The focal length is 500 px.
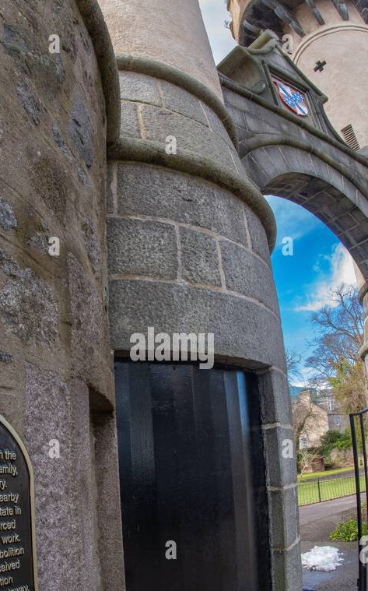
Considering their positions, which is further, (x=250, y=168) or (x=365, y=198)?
(x=365, y=198)

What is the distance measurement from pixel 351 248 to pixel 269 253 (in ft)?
16.3

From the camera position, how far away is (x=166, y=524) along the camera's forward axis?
2.66 metres

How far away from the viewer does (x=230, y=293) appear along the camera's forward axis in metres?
3.29

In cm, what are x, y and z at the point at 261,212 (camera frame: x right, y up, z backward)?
(61, 63, -415)

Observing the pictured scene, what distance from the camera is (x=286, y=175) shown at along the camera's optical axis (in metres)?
6.70

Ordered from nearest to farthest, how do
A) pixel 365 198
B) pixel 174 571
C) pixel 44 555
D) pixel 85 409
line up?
pixel 44 555 → pixel 85 409 → pixel 174 571 → pixel 365 198

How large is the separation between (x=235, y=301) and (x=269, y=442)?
3.32 feet

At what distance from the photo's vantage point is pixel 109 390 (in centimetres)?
237

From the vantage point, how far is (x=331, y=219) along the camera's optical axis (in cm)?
853

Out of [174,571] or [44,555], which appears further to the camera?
[174,571]

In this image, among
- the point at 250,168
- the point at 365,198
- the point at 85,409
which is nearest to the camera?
the point at 85,409

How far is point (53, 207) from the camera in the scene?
2.03 m

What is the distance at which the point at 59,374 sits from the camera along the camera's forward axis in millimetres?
1820

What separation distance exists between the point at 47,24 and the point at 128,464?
2104 millimetres

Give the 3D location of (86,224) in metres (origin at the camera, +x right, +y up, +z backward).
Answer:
(-0.46, 0.31, -2.42)

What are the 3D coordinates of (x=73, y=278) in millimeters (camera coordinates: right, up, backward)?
(-449, 59, -2063)

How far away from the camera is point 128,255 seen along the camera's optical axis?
9.77ft

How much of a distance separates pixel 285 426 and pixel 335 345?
71.4 feet

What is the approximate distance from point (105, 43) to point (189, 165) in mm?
833

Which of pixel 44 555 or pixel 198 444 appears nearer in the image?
pixel 44 555

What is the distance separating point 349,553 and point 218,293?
23.2 ft

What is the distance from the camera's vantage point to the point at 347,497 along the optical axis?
1548 centimetres
